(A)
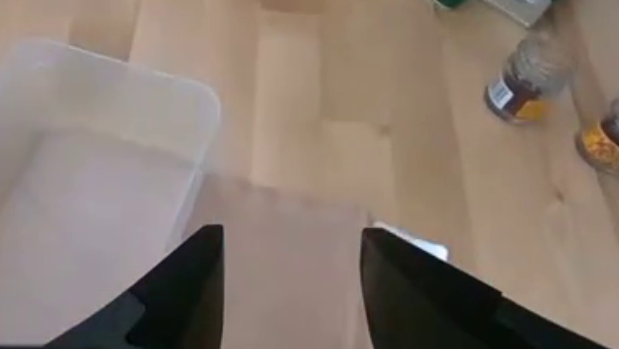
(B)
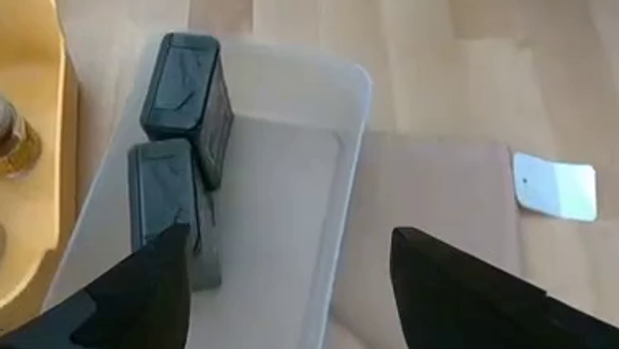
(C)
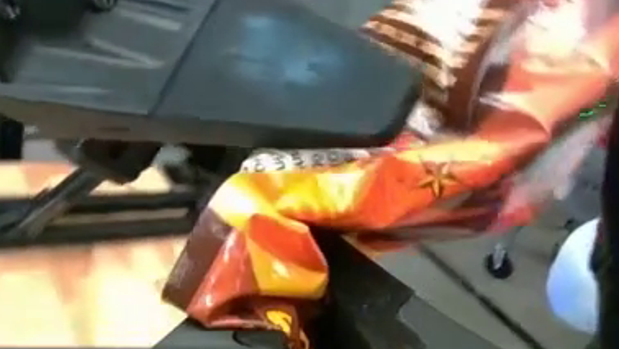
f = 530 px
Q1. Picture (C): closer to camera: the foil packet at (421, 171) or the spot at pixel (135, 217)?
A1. The foil packet at (421, 171), by the look of it.

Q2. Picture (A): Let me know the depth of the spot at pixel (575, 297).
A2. It's about 34.6 cm away.

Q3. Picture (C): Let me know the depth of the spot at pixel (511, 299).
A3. It's about 245.5 cm away.

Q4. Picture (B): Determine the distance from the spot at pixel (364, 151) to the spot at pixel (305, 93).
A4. Just about 5.6 cm.

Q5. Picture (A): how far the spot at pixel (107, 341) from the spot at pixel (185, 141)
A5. Just about 29.6 cm.

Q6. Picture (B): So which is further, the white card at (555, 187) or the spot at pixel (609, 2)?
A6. The spot at pixel (609, 2) sits farther back.

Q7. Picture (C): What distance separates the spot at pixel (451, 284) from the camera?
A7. 242.6 cm.

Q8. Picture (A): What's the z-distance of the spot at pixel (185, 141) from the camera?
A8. Looks like 34.6 cm.

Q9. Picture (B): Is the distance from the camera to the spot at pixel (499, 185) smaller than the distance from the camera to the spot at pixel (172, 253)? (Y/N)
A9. N

